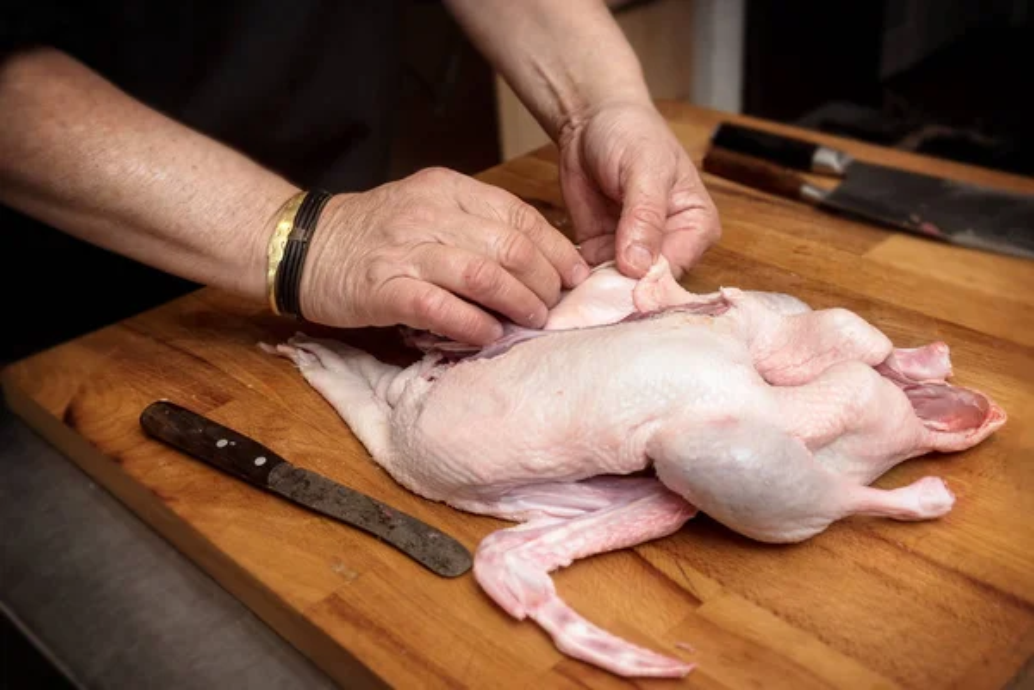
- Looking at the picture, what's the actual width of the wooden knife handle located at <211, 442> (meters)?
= 0.020
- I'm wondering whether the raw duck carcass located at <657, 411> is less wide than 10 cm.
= Nope.
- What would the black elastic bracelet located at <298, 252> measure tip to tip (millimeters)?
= 66
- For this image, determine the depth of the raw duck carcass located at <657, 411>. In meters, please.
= 0.749
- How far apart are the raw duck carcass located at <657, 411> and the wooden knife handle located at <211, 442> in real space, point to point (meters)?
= 0.228
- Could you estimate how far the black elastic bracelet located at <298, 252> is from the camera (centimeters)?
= 83.7
